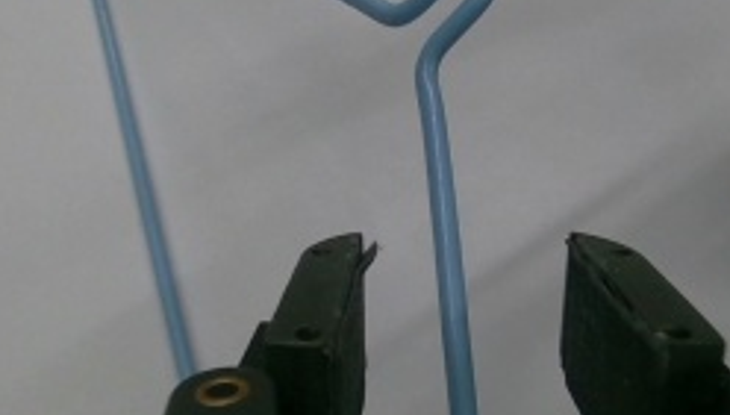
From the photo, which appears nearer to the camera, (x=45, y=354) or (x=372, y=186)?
(x=45, y=354)

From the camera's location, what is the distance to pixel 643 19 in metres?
0.233

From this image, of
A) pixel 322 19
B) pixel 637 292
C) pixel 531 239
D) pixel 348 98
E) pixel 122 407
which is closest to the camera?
pixel 637 292

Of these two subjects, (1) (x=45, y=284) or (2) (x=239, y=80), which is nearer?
(1) (x=45, y=284)

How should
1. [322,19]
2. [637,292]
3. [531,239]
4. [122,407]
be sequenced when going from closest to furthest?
1. [637,292]
2. [122,407]
3. [531,239]
4. [322,19]

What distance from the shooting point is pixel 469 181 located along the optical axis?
0.639 feet

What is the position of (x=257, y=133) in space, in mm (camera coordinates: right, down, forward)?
(-33, -23, 205)

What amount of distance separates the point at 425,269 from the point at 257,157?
0.063 metres

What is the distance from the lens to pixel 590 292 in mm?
88

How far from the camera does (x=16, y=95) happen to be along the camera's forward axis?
8.45 inches

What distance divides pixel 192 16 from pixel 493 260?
13.9cm

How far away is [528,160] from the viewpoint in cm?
19.9

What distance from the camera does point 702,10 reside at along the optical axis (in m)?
0.236

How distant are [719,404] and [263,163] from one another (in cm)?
15.4

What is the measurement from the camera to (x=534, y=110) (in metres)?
0.210

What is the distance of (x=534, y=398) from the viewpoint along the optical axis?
0.157 m

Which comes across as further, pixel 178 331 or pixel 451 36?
pixel 451 36

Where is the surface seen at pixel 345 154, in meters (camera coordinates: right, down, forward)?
(-0.006, -0.016, 0.200)

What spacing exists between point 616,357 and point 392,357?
91 mm

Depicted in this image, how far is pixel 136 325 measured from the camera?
0.558 feet

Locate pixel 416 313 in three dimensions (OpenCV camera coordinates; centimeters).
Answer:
(1.4, 2.9, 17.1)

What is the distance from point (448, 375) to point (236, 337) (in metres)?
0.056

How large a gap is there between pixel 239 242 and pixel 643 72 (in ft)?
0.486
